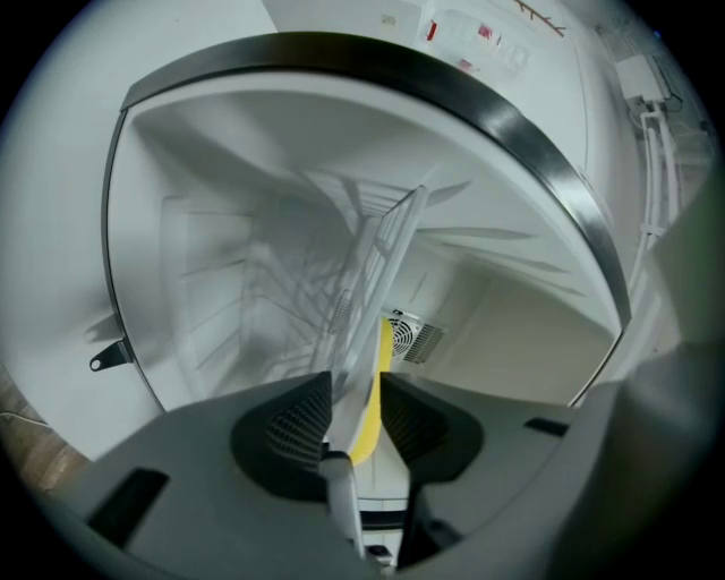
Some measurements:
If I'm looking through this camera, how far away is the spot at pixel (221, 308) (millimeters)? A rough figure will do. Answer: Roughly 189 millimetres.
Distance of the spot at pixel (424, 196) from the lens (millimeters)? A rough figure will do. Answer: Somewhere near 70 millimetres.
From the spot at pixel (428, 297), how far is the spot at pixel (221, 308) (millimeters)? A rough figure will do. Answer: It comes to 309 millimetres.
